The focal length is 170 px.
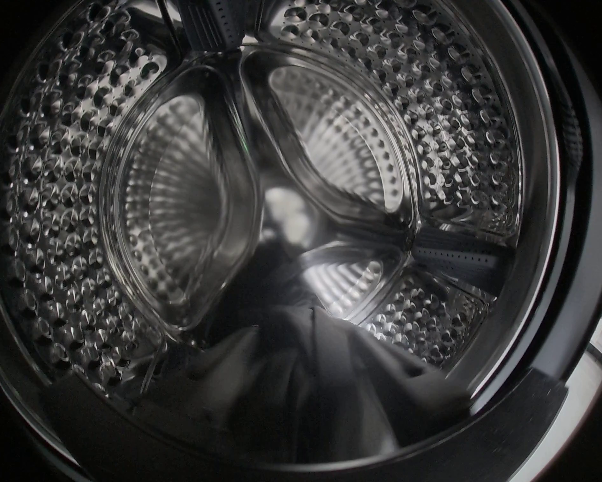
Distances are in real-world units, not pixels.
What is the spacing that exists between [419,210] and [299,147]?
24.6cm

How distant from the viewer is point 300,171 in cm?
17.9

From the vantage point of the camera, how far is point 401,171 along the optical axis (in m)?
0.26

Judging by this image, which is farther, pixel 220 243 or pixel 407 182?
pixel 407 182

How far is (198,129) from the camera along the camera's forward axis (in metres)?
0.16

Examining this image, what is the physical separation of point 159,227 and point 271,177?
159 millimetres

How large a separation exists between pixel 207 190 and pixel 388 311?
347 millimetres

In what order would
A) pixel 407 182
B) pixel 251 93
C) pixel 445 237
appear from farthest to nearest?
pixel 407 182 → pixel 445 237 → pixel 251 93

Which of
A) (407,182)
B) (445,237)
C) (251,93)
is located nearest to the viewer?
(251,93)

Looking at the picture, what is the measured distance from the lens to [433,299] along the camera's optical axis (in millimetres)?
218

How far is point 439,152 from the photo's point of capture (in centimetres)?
18.5

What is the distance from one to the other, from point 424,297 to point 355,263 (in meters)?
0.14

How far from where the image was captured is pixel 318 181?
0.621ft

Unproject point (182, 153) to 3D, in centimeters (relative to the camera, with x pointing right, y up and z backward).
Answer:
(-14.7, 10.8, -16.3)

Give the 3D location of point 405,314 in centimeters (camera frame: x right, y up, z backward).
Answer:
(18.2, -12.9, -24.6)

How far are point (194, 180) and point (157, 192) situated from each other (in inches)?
2.27

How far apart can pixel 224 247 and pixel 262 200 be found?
7.0 cm

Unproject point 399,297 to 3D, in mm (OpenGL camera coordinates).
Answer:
(183, -106, -272)

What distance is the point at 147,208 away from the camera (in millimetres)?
164

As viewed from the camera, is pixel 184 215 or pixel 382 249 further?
pixel 382 249

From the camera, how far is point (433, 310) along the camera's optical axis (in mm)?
209

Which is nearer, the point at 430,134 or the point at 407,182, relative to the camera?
the point at 430,134

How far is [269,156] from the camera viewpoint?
0.556 ft
